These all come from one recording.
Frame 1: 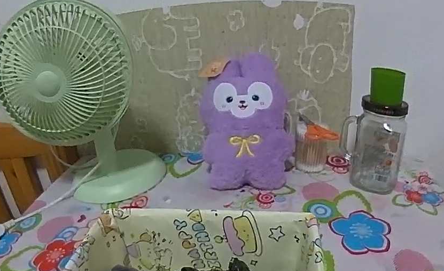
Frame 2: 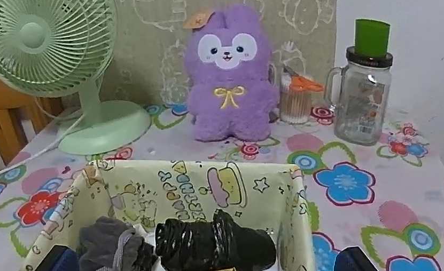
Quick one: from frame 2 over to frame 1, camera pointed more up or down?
up
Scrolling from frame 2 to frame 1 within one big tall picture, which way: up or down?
up
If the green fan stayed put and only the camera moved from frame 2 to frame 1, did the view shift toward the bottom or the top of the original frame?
the top
